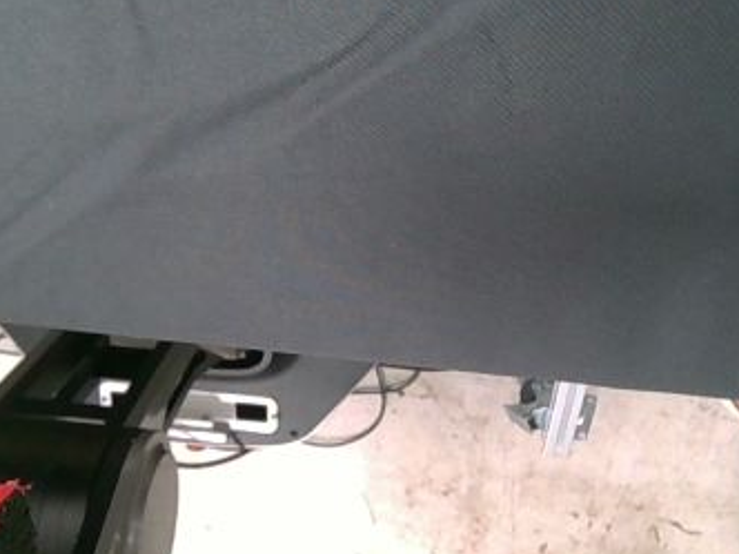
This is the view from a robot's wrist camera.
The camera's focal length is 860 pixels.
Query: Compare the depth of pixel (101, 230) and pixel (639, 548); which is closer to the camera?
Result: pixel (101, 230)
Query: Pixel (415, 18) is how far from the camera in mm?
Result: 179 millimetres
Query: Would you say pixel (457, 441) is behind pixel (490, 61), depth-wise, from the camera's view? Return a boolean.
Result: true
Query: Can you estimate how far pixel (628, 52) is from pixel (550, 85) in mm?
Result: 17 millimetres
